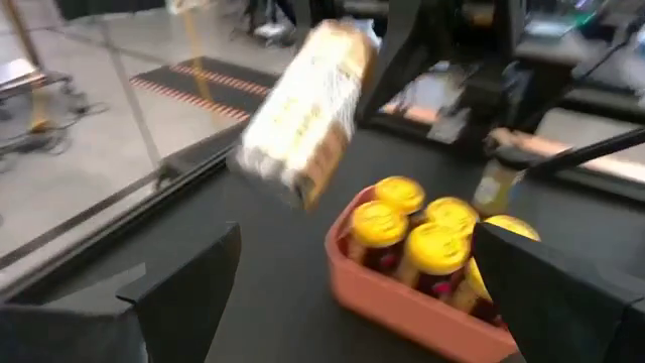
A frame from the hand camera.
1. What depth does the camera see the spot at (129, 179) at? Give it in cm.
182.2
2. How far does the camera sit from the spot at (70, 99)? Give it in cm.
249.4
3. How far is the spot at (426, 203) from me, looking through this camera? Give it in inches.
20.4
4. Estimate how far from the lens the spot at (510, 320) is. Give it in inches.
3.4
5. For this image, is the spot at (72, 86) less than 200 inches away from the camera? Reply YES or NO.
YES
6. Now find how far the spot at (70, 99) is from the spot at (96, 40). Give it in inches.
66.1
